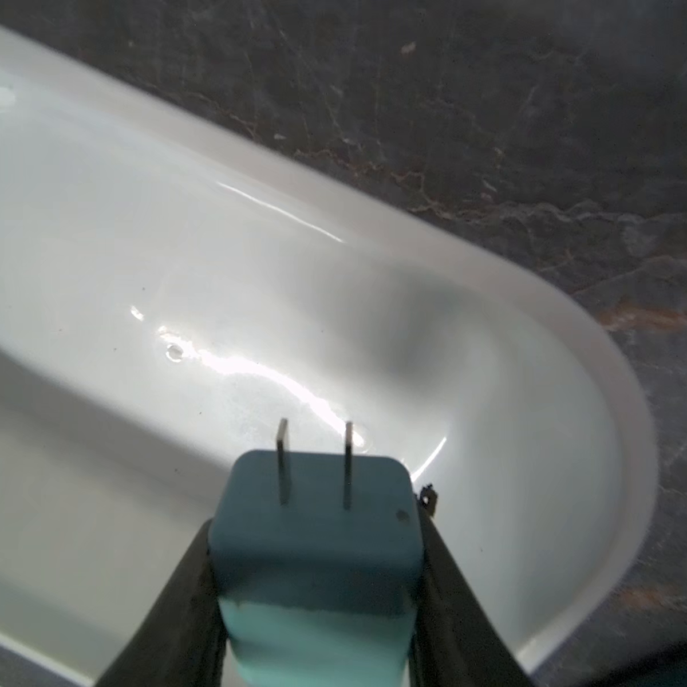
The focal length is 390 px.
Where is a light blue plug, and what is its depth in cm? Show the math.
Location: (316, 535)
Edge pixels: (210, 563), (423, 563)
Size in the image = 423 − 210 = 213 px
Actual size ≈ 4.1 cm
Distance from the camera = focal length × actual size / size in the image = 390 × 4.1 / 213 = 7.5 cm
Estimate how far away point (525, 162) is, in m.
0.12
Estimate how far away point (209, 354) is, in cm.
15.1
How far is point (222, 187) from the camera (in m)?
0.13
